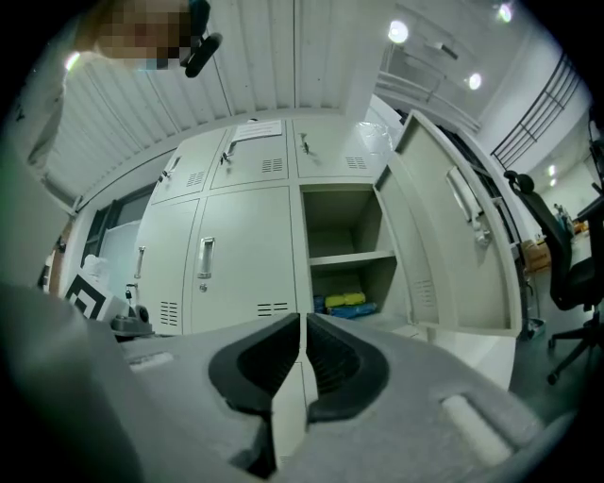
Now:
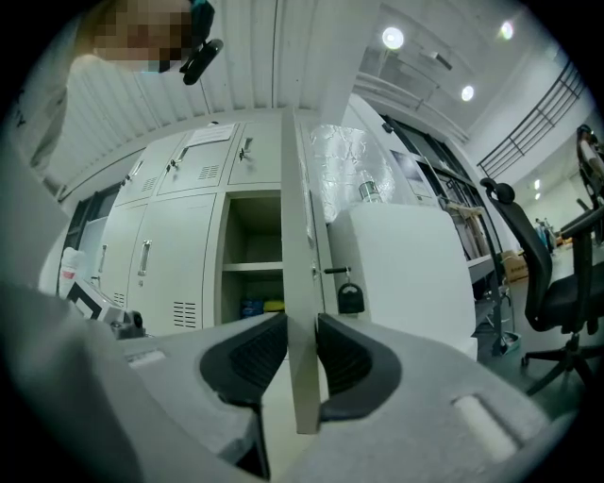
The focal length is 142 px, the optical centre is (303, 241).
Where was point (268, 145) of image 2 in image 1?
[325, 141]
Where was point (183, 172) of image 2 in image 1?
[238, 165]
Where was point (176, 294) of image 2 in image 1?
[260, 295]
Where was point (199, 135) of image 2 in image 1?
[244, 130]
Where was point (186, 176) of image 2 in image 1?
[244, 170]
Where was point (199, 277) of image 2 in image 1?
[289, 274]
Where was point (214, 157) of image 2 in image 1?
[272, 150]
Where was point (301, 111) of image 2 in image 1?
[324, 110]
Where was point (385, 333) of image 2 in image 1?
on the gripper
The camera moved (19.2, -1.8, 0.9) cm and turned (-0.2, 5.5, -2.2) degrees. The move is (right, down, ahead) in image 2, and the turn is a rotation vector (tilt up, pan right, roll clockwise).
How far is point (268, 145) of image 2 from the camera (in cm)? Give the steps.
Match in image 1: (325, 141)
Lens distortion: too large to triangulate
Depth ≈ 48.8 cm
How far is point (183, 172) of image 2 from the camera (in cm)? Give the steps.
Match in image 1: (238, 165)
Lens distortion: too large to triangulate
Depth ≈ 40.5 cm
